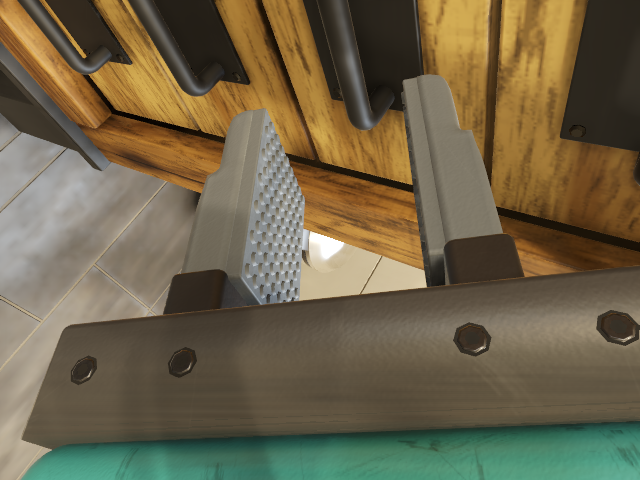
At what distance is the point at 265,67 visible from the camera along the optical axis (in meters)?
0.244

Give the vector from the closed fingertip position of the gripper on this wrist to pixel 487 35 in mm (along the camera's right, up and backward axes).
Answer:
(54, 49, -37)

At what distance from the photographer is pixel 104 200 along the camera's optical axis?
0.644 m

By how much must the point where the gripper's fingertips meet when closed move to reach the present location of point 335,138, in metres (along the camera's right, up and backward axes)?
(0.001, 0.033, -0.134)

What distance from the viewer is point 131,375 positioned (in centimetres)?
7.1

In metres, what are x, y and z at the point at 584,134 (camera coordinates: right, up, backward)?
(0.101, 0.040, -0.172)

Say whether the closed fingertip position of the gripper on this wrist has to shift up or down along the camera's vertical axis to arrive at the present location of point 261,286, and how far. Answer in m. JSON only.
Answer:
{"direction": "down", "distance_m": 0.036}

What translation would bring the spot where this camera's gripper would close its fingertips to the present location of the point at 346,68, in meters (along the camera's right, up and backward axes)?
(0.003, 0.039, -0.044)

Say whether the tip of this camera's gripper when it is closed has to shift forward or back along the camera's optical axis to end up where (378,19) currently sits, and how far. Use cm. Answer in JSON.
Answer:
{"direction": "forward", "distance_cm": 5.1}

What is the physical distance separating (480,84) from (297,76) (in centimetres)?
9.6

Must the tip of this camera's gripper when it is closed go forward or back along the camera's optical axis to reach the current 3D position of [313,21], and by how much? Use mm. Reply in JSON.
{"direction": "forward", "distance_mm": 69}

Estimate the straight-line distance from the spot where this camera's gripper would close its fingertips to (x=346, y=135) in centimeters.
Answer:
13.1

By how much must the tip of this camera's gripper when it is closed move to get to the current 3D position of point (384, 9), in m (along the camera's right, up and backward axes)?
(0.017, 0.063, -0.046)

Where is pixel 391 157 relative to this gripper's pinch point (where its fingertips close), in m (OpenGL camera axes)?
(0.032, 0.019, -0.121)

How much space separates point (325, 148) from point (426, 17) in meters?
0.114

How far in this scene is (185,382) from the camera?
0.068 meters

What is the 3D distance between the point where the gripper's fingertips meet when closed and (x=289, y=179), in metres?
0.019

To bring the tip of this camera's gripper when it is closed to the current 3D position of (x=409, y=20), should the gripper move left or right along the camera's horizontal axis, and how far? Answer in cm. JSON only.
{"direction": "right", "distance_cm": 2.7}

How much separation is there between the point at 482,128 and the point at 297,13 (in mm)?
97

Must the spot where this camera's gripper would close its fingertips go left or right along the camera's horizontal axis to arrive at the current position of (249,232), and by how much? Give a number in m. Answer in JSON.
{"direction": "left", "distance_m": 0.022}
